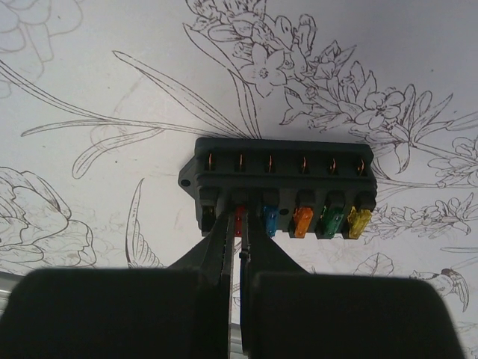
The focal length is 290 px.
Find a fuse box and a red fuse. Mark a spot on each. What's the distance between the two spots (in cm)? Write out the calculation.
Fuse box: at (304, 187), depth ≈ 14.1 cm
Red fuse: at (237, 216), depth ≈ 13.3 cm
Difference in the image plane ≈ 3.4 cm
Depth difference = 14.1 - 13.3 = 0.8 cm
Straight-line distance = √(difference in the image plane² + depth difference²) = √(3.4² + 0.8²) = 3.5 cm
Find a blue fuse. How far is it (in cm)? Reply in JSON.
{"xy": [271, 211], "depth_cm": 13.9}
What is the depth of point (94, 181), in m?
0.174
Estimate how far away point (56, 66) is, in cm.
12.7
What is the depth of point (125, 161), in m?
0.163
